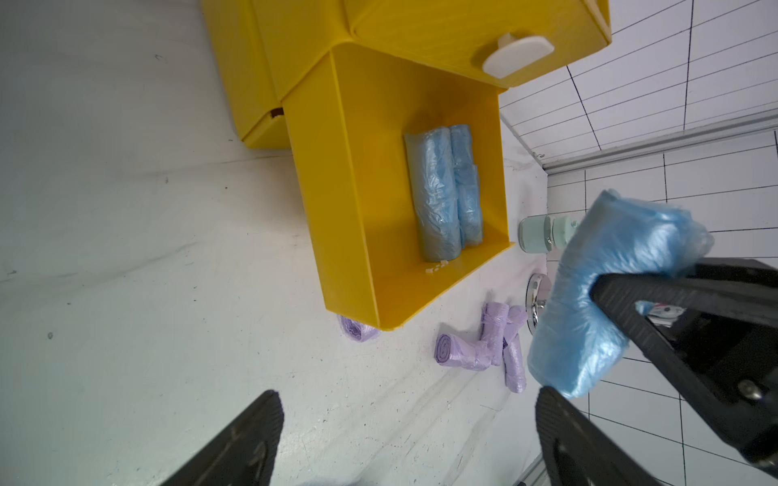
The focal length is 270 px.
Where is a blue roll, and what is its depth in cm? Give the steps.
Location: (428, 147)
Opposite edges: (412, 198), (456, 192)
Size in the image = sqrt((456 - 412)**2 + (198 - 192)**2) = 44 px
Physical size ~ 3.9 cm
Depth = focal length * physical size / size in the image = 270 * 3.9 / 44 = 23.9 cm
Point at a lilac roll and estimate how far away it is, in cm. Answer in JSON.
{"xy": [458, 353], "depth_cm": 37.4}
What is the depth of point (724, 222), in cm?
57.0
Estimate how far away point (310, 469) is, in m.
0.249
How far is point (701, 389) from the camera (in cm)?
11.9
